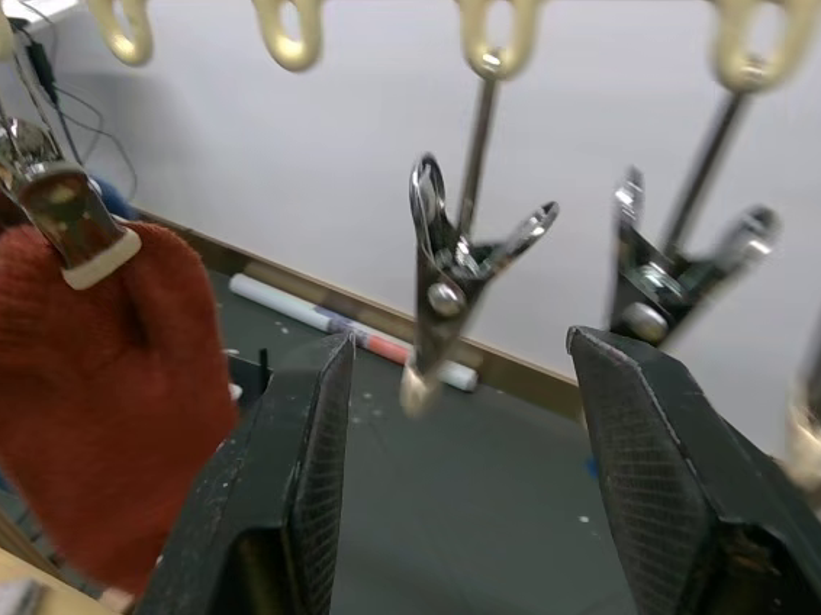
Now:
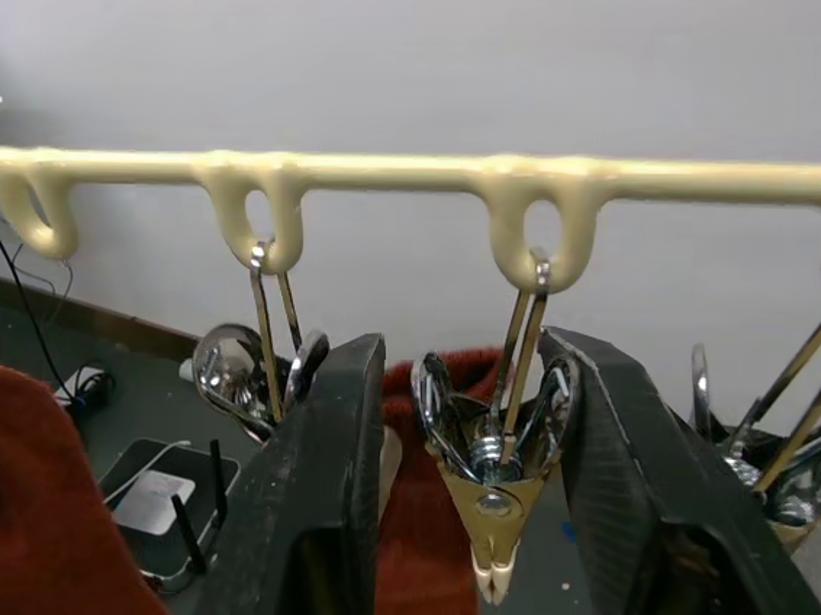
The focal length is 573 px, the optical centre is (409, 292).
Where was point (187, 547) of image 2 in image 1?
hidden
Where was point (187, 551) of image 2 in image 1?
hidden
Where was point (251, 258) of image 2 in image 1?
moved
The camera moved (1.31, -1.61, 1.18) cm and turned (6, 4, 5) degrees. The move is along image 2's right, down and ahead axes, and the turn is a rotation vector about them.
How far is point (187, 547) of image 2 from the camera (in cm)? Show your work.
Same point in image 1: hidden, so can't triangulate
Estimated depth ≈ 87.8 cm
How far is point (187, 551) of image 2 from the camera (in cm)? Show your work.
Same point in image 1: hidden, so can't triangulate
Estimated depth ≈ 88.4 cm
